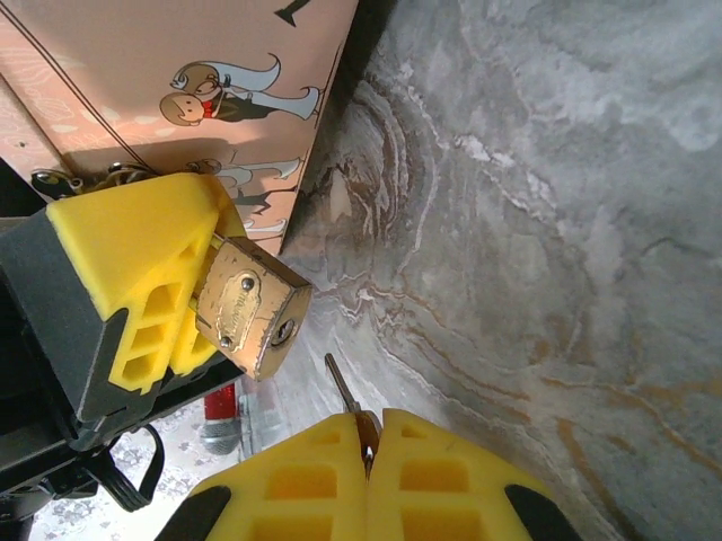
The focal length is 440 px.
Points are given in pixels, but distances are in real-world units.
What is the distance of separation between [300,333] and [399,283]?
0.390 ft

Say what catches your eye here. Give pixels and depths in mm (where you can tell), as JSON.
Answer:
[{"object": "brass padlock", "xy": [254, 307], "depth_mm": 102}, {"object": "key", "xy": [340, 381]}, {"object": "pink tin", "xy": [169, 68], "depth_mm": 90}]

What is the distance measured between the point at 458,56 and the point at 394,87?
28 mm

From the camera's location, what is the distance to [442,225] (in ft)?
0.300

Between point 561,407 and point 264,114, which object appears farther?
point 264,114

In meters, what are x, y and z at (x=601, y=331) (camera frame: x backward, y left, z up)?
(-0.057, -0.031, -0.008)

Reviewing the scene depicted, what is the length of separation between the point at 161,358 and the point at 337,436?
0.052 meters

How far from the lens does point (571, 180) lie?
0.060 meters

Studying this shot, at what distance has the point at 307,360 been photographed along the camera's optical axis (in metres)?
0.212

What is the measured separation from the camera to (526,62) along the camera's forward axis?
6.5cm

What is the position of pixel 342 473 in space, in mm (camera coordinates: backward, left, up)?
(-68, 3, -32)

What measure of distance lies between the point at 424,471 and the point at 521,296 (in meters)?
0.033

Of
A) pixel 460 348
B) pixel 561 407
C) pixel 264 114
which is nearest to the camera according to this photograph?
pixel 561 407

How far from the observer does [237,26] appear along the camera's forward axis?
3.38 inches

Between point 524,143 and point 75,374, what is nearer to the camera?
point 524,143

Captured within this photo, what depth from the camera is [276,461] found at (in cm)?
7.1

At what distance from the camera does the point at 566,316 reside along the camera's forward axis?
0.062 meters

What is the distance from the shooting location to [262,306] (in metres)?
0.101
